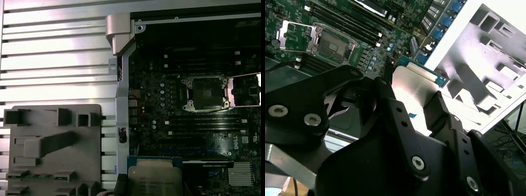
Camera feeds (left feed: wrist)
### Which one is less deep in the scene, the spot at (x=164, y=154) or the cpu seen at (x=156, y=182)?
That's the cpu seen at (x=156, y=182).

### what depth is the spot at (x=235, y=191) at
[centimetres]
Roughly 35.0 centimetres from the viewpoint.

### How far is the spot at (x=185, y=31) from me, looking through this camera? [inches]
It's 10.7 inches away.

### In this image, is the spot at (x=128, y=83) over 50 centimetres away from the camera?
No.

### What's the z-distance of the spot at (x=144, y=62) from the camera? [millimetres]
Its depth is about 385 millimetres.

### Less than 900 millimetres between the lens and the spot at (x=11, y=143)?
Yes.

